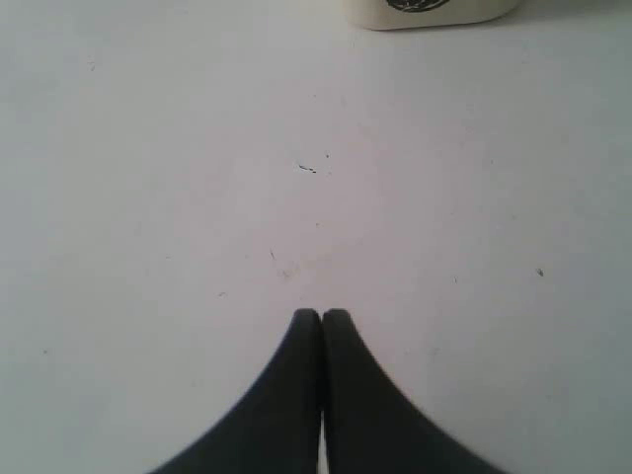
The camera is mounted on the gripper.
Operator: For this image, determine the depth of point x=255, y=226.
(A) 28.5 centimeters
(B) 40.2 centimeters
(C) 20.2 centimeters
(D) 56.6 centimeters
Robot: A
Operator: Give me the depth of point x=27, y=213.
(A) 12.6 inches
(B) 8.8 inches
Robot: A
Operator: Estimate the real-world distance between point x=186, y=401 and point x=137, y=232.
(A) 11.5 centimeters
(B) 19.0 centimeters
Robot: A
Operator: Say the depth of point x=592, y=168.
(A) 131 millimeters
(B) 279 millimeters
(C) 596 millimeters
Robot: B
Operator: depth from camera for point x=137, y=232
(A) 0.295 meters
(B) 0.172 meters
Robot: A
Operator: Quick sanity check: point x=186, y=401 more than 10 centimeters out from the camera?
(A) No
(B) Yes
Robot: B
